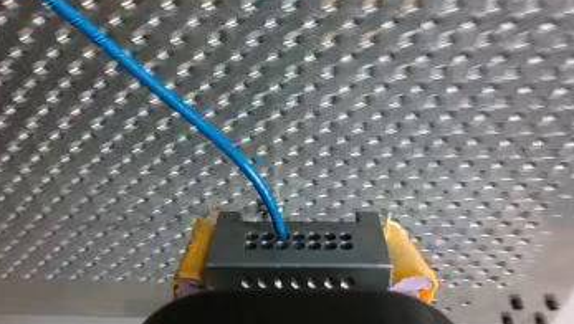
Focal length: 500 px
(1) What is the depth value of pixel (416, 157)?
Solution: 32.2 centimetres
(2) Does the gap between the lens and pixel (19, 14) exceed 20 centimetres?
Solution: Yep
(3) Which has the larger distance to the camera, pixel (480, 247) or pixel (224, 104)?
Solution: Pixel (480, 247)
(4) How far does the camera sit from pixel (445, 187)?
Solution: 34.1 centimetres
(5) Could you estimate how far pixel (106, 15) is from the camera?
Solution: 26.0 centimetres
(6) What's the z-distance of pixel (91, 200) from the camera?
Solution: 36.1 centimetres
